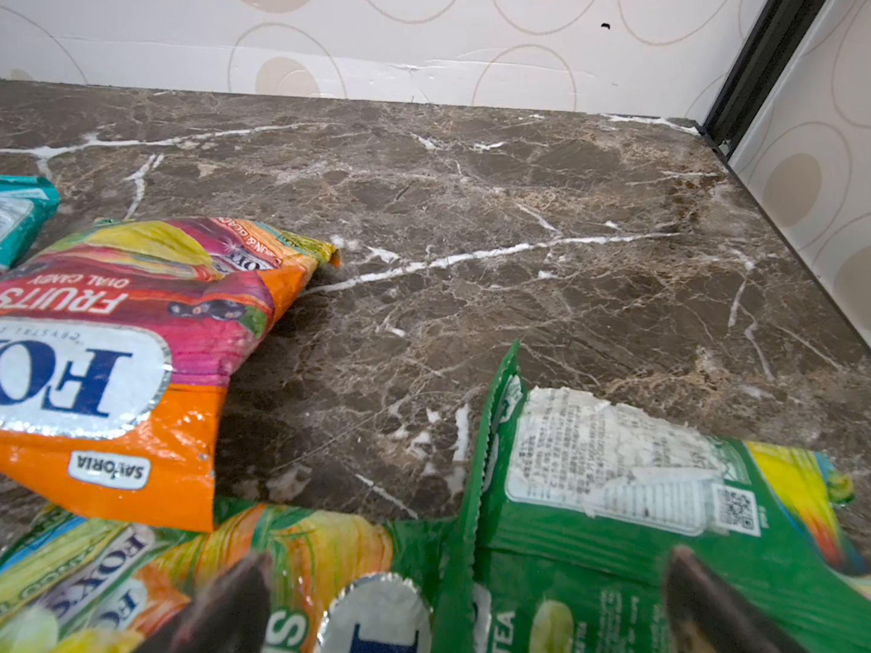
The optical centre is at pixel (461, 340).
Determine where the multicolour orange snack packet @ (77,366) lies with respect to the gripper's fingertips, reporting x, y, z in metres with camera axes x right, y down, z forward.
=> (-0.117, -0.044, 0.028)
